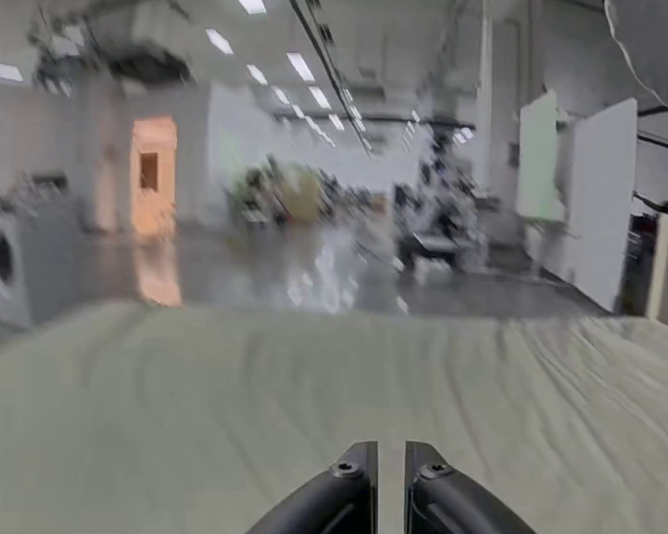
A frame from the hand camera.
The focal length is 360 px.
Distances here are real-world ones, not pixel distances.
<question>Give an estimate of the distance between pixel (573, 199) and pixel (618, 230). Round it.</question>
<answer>1.0 m.</answer>
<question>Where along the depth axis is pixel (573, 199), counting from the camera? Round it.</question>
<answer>3.2 m.</answer>
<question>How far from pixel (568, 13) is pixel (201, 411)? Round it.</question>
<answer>8.2 m.</answer>
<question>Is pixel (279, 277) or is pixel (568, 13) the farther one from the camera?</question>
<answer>Pixel (568, 13).</answer>
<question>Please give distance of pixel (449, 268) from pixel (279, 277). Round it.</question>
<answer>1.7 m.</answer>
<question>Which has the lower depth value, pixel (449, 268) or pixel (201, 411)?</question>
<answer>Pixel (201, 411).</answer>
